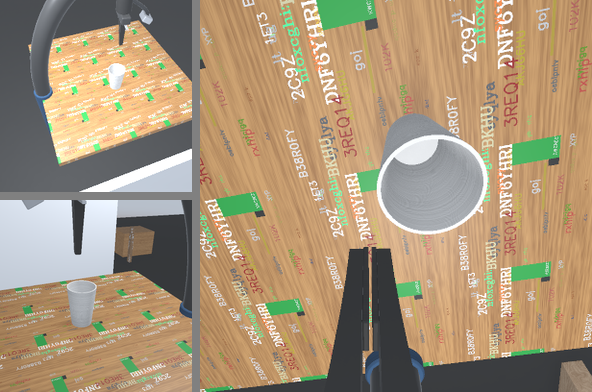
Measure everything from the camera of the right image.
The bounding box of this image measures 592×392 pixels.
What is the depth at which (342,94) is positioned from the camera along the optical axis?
12.45 inches

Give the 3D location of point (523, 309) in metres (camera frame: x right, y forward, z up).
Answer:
(0.174, 0.468, -0.158)

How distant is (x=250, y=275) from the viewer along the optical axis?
409 millimetres

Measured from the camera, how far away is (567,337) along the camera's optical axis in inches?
19.67

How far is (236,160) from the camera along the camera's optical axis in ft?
1.105

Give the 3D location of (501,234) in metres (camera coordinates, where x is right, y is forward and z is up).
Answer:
(0.125, 0.407, -0.047)

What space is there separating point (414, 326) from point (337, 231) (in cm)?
19.3

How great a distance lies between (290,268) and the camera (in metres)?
0.409

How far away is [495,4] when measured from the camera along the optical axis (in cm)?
29.4

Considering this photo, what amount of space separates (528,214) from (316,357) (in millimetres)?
371

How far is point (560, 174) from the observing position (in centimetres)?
37.5

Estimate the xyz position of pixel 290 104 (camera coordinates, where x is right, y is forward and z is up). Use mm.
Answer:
(-105, 316, 91)

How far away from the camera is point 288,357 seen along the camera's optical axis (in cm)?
48.6

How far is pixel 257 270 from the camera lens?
40.6 cm
